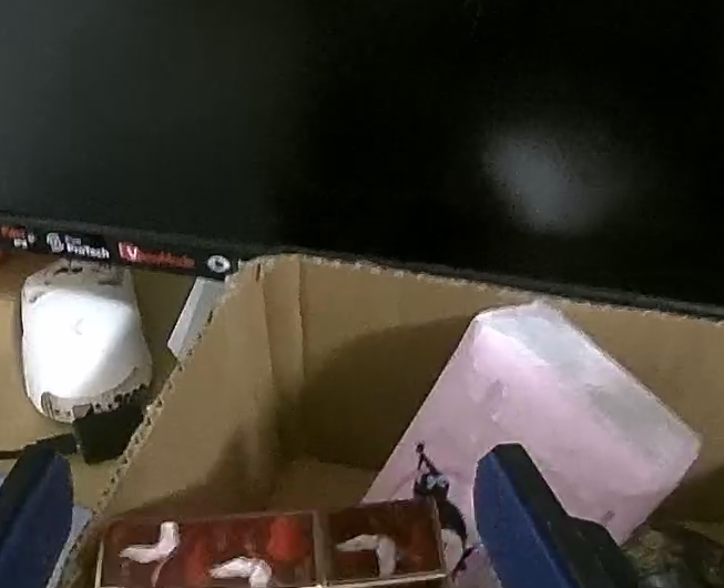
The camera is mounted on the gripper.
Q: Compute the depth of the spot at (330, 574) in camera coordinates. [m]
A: 0.125 meters.
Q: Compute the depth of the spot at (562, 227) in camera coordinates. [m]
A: 0.199 meters.
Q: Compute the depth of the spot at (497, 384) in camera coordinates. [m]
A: 0.166 meters.
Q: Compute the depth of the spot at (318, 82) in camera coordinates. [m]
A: 0.181 meters.
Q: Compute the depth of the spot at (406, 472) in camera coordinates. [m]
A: 0.190 meters.
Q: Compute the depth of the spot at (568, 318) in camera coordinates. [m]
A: 0.202 meters.
